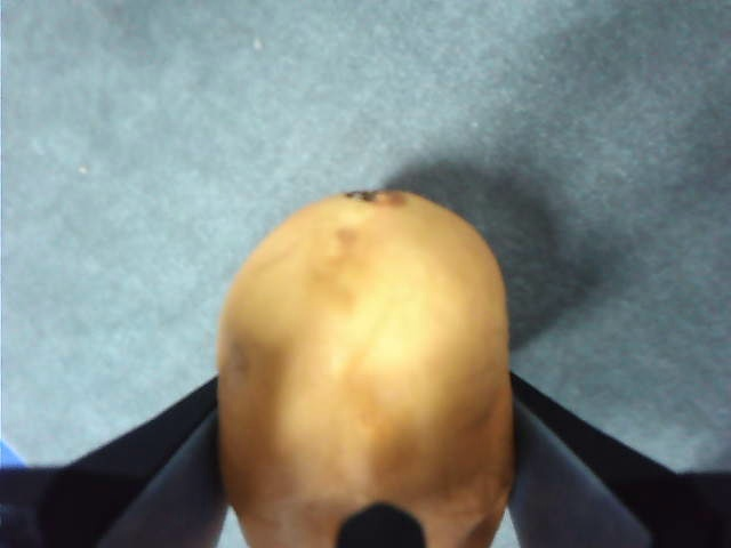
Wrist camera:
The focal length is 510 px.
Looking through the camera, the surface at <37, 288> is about 15.5 centimeters away.
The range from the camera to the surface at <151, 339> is 15.2 centimeters.
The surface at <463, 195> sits 12.6 centimeters from the camera.
